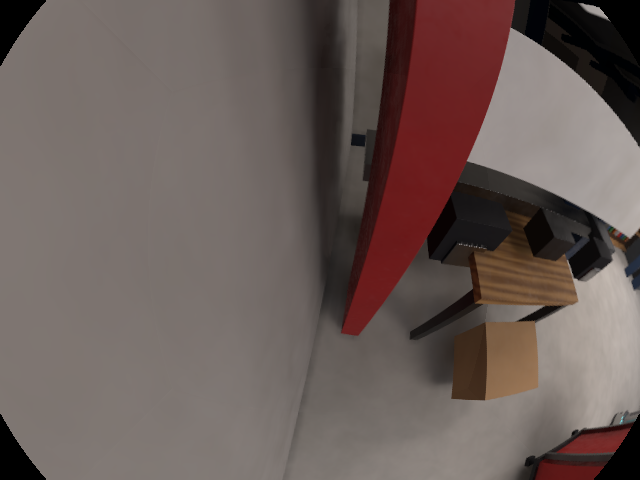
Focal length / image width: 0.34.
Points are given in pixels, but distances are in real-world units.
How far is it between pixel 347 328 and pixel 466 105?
1241mm

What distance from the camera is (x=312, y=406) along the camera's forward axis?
1105mm

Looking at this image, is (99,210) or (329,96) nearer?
(99,210)

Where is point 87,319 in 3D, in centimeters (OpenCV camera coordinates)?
(-12.0, 4.1, 6.1)

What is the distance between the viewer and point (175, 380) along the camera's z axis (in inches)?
5.10

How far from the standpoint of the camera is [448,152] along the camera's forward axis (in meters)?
0.268

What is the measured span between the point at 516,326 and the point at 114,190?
4.993 feet

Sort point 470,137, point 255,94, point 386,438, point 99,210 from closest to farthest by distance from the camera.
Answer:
point 99,210 < point 255,94 < point 470,137 < point 386,438

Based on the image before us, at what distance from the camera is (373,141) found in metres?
1.019

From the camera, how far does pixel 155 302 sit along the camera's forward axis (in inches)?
4.59

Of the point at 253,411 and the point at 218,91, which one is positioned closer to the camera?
the point at 218,91

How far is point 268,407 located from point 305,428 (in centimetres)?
97.5

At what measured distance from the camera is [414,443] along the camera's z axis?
89.2 centimetres

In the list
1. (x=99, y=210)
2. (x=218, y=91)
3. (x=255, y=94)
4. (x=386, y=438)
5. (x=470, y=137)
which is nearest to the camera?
(x=99, y=210)

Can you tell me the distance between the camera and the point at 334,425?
3.361 ft

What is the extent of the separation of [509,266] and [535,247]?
0.504ft

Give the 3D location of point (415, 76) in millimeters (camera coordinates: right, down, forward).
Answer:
(115, -197, 195)

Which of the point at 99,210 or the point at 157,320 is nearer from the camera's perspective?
the point at 99,210

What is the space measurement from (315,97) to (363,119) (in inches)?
90.70

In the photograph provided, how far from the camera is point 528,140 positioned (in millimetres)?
408

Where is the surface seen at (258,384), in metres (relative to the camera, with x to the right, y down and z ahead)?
(-0.116, 0.274, 0.342)

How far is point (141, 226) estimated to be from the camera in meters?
0.101

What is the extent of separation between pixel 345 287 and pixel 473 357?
101.0 centimetres
